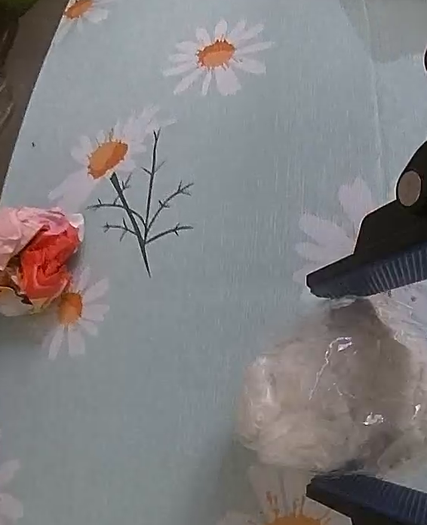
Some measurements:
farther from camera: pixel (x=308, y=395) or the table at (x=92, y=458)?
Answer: the table at (x=92, y=458)
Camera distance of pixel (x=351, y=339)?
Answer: 10.8 cm
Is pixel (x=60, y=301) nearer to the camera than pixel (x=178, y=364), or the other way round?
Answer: pixel (x=178, y=364)
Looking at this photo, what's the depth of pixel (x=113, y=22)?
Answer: 26.1 cm
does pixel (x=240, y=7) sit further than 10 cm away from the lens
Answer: yep
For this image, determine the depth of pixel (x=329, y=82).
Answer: 19.3 cm
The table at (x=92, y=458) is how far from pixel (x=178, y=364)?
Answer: 5.3 cm
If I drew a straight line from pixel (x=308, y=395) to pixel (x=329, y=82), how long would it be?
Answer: 14.6 cm
